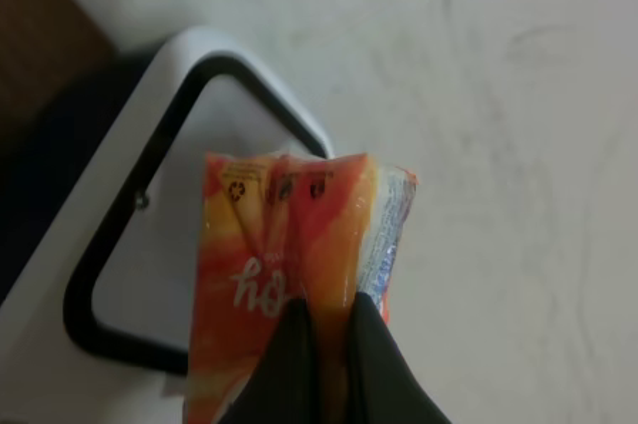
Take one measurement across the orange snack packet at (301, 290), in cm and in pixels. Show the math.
Real size ≈ 4.2 cm
Edge pixels: (197, 282), (384, 298)
Size in pixels = sqrt((384 - 197)^2 + (298 - 282)^2) = 188 px
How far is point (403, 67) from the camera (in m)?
0.177
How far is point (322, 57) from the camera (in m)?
0.181
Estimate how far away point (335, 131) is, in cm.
20.8
